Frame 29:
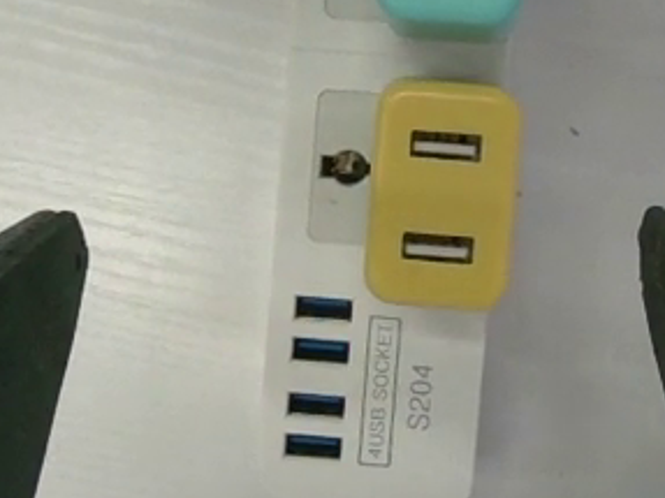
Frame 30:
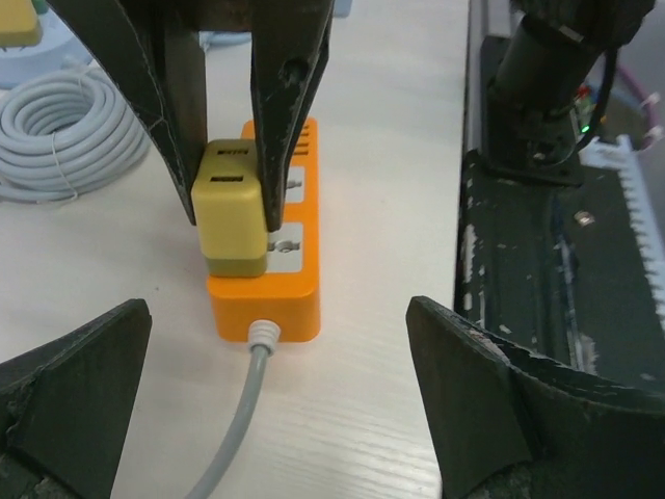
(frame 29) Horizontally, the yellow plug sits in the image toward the right.
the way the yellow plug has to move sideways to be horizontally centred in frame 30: right.
